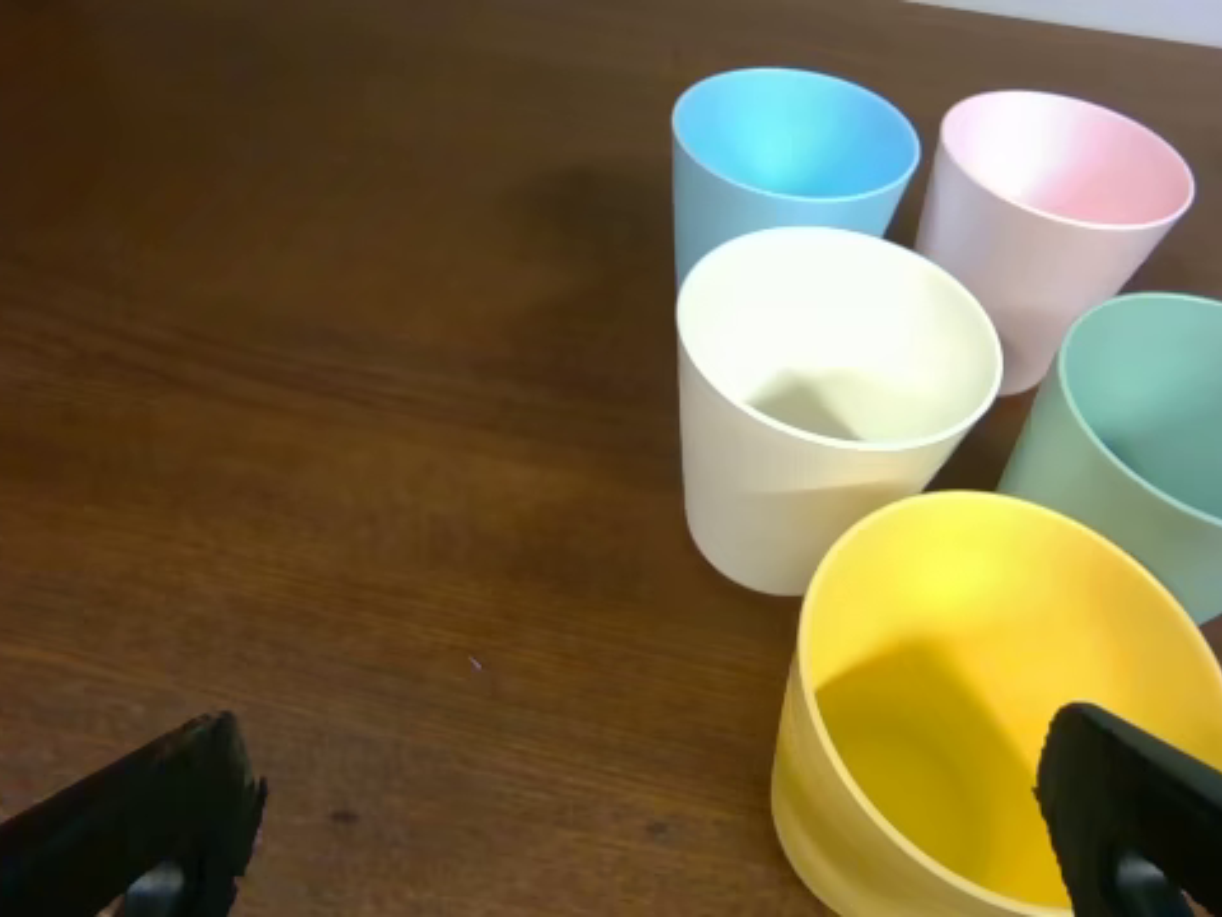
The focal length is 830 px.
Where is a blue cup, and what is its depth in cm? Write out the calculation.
Location: (793, 143)
Endpoints: (676, 183), (911, 128)
Size in pixels = √((911 - 676)² + (183 - 128)²) = 241 px
Physical size ≈ 7.7 cm
Depth = focal length × physical size / size in pixels = 830 × 7.7 / 241 = 26.5 cm
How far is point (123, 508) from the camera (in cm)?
25.2
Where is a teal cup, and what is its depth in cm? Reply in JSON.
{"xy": [1210, 444], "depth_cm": 23.1}
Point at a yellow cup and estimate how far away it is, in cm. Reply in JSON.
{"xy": [986, 615], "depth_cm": 18.4}
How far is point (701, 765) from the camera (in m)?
0.21
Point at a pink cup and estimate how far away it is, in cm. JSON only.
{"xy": [1037, 258], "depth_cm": 24.2}
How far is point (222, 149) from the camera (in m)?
0.38
